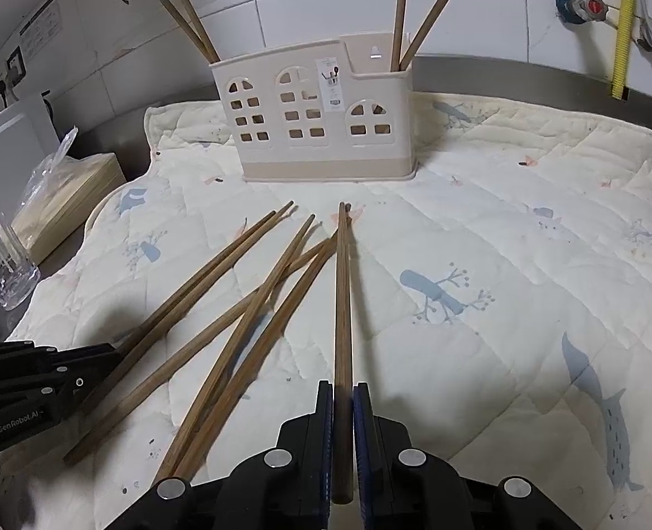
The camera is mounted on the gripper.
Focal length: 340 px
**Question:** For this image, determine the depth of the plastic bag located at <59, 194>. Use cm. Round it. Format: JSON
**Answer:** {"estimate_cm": 42}

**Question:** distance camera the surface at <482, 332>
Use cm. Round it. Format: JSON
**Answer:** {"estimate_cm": 17}

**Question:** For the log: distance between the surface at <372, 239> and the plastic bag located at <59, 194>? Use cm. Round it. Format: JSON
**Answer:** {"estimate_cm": 50}

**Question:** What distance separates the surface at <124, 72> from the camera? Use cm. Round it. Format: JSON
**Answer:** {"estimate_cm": 45}

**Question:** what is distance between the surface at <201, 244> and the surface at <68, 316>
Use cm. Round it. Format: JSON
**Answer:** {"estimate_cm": 15}

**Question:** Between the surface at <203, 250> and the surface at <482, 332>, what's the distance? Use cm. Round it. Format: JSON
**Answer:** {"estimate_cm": 23}

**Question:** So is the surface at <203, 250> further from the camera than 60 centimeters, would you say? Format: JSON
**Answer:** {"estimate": false}

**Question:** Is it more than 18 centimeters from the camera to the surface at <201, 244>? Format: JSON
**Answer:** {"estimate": true}

